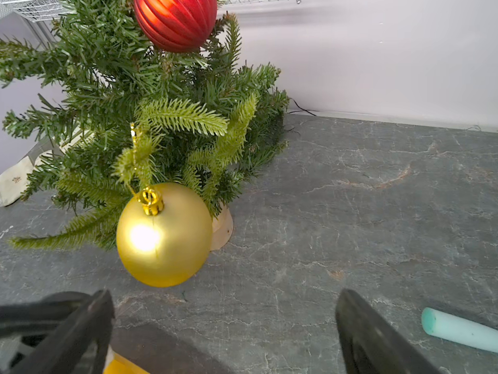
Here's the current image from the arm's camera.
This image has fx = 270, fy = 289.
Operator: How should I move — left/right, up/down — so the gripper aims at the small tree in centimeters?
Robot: left: 4.1 cm, then up: 2.3 cm
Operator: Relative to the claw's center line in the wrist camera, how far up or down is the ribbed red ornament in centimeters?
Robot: up: 9.4 cm
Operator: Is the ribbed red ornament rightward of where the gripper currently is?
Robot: no
